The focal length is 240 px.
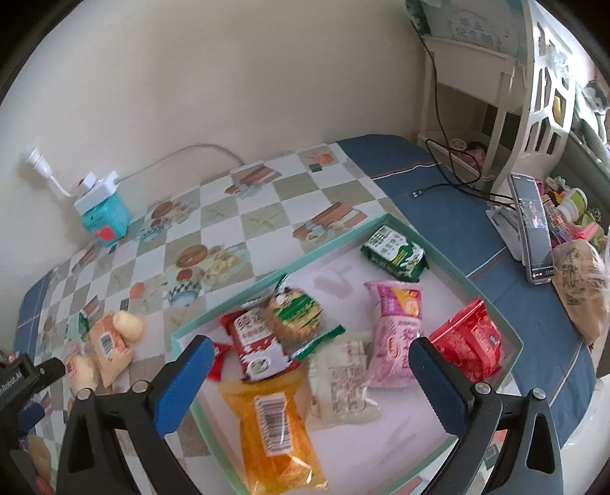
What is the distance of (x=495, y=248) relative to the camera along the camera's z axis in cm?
26.5

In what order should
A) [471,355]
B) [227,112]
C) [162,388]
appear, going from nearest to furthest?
[162,388]
[471,355]
[227,112]

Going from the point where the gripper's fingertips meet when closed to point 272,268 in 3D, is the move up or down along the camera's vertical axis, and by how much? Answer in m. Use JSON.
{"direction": "up", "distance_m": 0.037}

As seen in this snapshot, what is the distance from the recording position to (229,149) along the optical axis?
15.83 inches

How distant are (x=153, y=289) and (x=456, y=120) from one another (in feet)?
2.736

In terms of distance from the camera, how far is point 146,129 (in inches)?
11.53

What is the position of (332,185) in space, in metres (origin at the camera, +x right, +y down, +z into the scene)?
(0.038, -0.135, 0.364)

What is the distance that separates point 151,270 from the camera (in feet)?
0.980

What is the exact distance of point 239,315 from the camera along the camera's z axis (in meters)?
0.216

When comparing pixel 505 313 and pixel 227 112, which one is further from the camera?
pixel 227 112

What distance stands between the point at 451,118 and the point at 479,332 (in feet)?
2.107

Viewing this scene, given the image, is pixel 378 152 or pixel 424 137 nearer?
pixel 378 152

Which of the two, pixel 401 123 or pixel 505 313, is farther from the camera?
pixel 401 123

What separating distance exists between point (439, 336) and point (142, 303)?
0.357 m

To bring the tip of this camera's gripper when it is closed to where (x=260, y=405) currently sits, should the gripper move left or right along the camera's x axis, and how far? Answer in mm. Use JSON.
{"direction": "left", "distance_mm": 38}

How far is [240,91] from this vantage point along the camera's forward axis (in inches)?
12.61

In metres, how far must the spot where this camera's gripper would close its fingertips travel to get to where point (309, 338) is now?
0.069

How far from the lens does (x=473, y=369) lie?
0.156 m

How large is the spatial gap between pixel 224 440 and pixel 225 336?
0.361ft

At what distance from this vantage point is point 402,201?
0.330 metres

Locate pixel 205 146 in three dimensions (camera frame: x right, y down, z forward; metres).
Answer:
(-0.200, -0.235, 0.376)

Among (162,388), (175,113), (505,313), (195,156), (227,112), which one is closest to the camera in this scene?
(162,388)

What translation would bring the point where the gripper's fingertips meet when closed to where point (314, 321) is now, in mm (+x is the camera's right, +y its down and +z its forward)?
(4, 10, 73)

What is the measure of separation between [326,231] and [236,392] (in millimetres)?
221

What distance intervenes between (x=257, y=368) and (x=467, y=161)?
1.852 feet

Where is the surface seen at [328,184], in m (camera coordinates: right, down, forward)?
(0.032, -0.138, 0.366)

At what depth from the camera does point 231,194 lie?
38.0 centimetres
